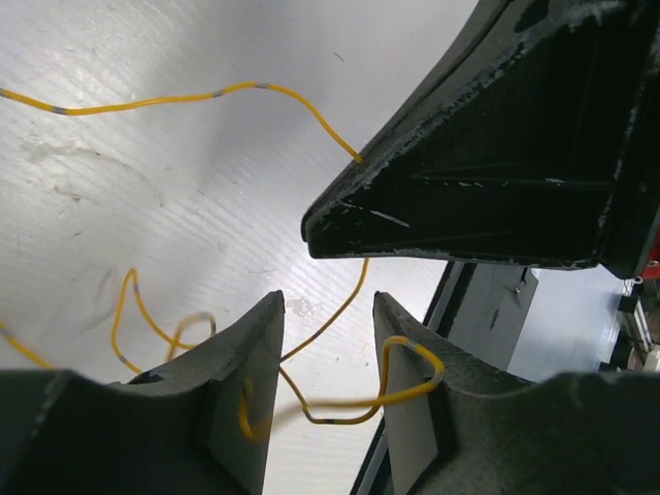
I want to know how far the tabletop at (155, 206) is from the camera.
1) 6.2 inches 2) 12.2 inches 3) 3.2 inches
1) 6.2 inches
At what distance from the camera does point (291, 229) appear?
1) 8.0 inches 2) 4.6 inches
1) 8.0 inches
Is point (116, 79) nearer to the point the photo was taken from than point (293, 254)?
1) Yes 2) No
1) Yes
Estimate, in the real 3D scene, the distance from the tabletop at (155, 206) to point (291, 229).
1) 0.6 inches 2) 1.2 inches 3) 2.7 inches
3) 2.7 inches
Report the depth value at point (95, 151).
1) 5.6 inches 2) 3.1 inches
1) 5.6 inches
Find the depth of point (263, 332).
1) 6.3 inches 2) 9.8 inches 3) 4.0 inches
3) 4.0 inches
What's the range from the camera to point (632, 270)?
1) 2.6 inches 2) 4.0 inches
2) 4.0 inches
